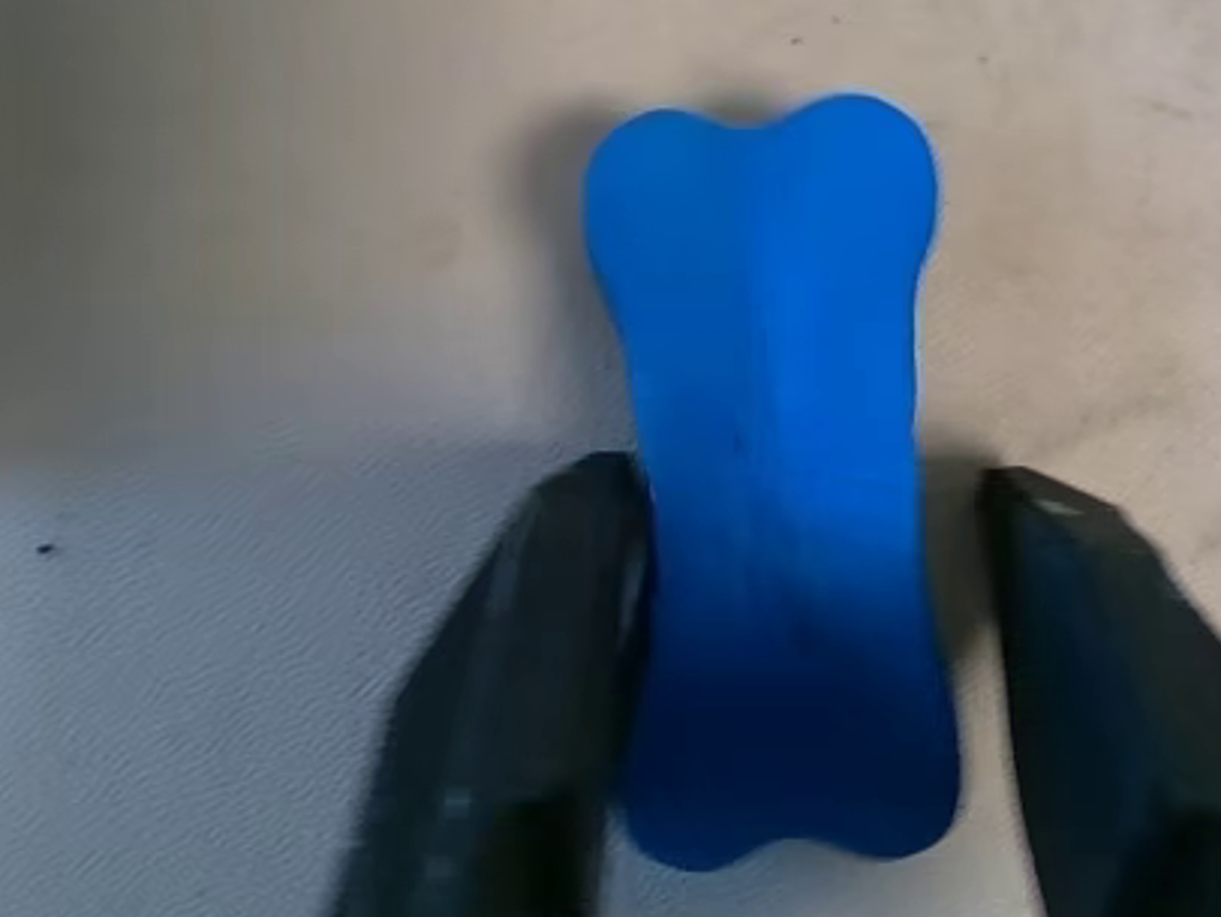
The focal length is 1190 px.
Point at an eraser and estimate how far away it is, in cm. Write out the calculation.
Location: (777, 545)
Endpoints: (756, 124), (802, 838)
Span in the image = sqrt((802 - 756)^2 + (838 - 124)^2) = 715 px
True span ≈ 6.5 cm
Distance = focal length * true span / span in the image = 1190 * 6.5 / 715 = 10.8 cm
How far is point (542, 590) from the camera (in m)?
0.091
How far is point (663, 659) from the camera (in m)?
0.107
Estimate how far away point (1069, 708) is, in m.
0.092
